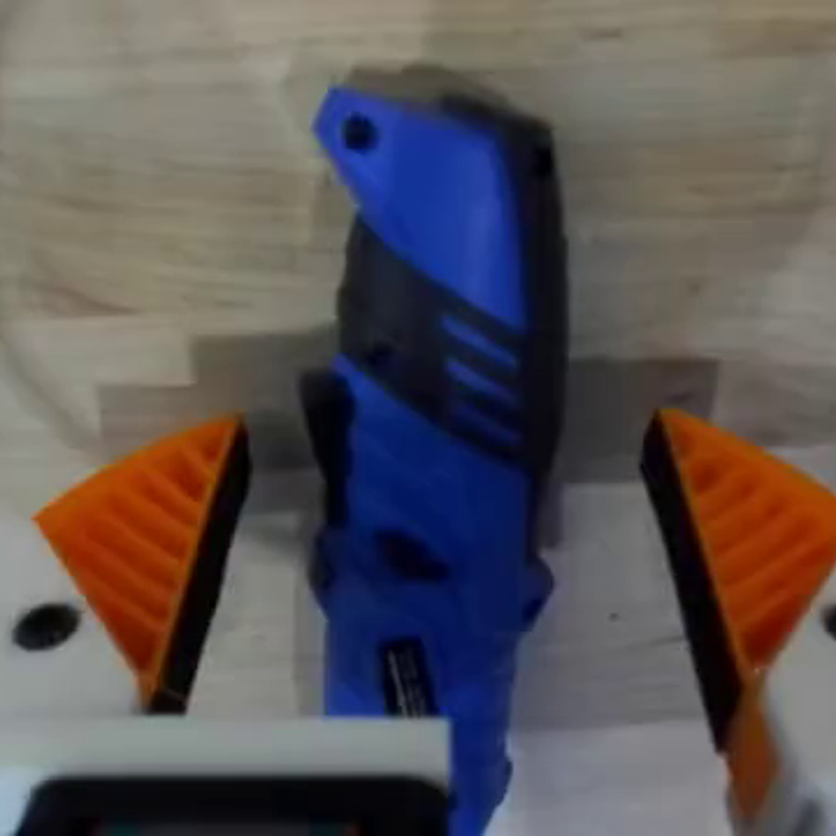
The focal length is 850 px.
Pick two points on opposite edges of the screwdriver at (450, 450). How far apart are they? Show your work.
Actual size ~ 5.1 cm
Endpoints: (311, 445), (553, 455)
Size in pixels = sqrt((553 - 311)**2 + (455 - 445)**2) = 242 px
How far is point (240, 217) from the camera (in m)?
0.18
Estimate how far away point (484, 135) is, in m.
0.15
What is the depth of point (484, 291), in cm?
15.5
